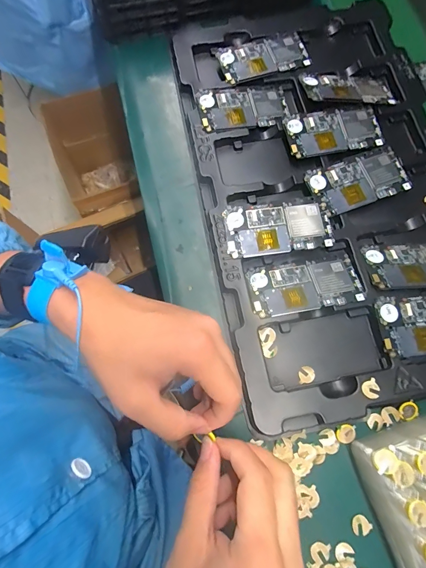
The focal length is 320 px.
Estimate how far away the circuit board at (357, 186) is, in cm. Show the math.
Opposite edges: (312, 195), (401, 164)
Real size ≈ 11.8 cm
Size in pixels = sqrt((401 - 312)^2 + (195 - 164)^2) = 94 px
Distance from the camera = focal length * real size / size in pixels = 320 * 11.8 / 94 = 40.2 cm
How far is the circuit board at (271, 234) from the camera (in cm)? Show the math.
Opposite edges: (225, 234), (329, 221)
Real size ≈ 12.5 cm
Size in pixels = sqrt((329 - 225)^2 + (234 - 221)^2) = 105 px
Distance from the camera = focal length * real size / size in pixels = 320 * 12.5 / 105 = 38.1 cm
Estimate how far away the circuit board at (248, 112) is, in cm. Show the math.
Opposite edges: (199, 112), (286, 104)
Real size ≈ 11.8 cm
Size in pixels = sqrt((286 - 199)^2 + (112 - 104)^2) = 87 px
Distance from the camera = focal length * real size / size in pixels = 320 * 11.8 / 87 = 43.4 cm
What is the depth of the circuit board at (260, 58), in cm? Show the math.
Opposite edges: (220, 68), (306, 49)
Real size ≈ 12.6 cm
Size in pixels = sqrt((306 - 220)^2 + (68 - 49)^2) = 88 px
Distance from the camera = focal length * real size / size in pixels = 320 * 12.6 / 88 = 45.8 cm
